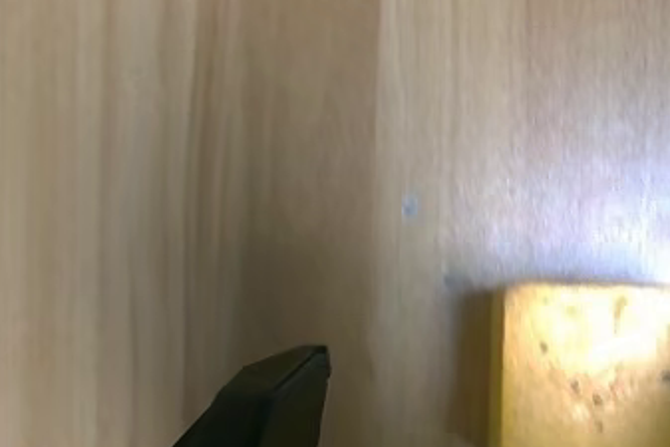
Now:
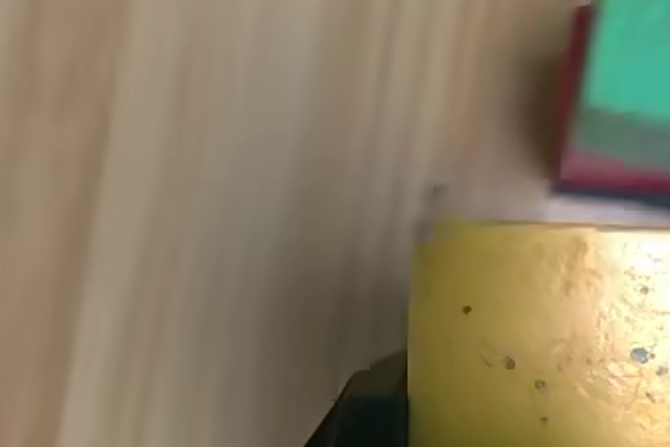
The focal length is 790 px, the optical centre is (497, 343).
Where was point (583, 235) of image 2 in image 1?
moved
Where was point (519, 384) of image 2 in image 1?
moved
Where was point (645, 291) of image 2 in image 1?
moved
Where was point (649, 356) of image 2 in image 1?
moved
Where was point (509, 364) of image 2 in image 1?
moved
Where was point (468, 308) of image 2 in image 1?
moved
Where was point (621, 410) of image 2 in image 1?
moved
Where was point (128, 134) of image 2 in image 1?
out of view
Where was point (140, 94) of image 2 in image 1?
out of view
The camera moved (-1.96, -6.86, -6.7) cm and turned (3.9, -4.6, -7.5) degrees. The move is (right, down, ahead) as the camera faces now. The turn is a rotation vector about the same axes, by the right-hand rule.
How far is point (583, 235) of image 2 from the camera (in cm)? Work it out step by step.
Match in image 1: it moved, so can't triangulate
Depth by eye ≈ 9.7 cm
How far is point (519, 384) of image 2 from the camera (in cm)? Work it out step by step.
Match in image 1: it moved, so can't triangulate
Depth by eye ≈ 9.8 cm
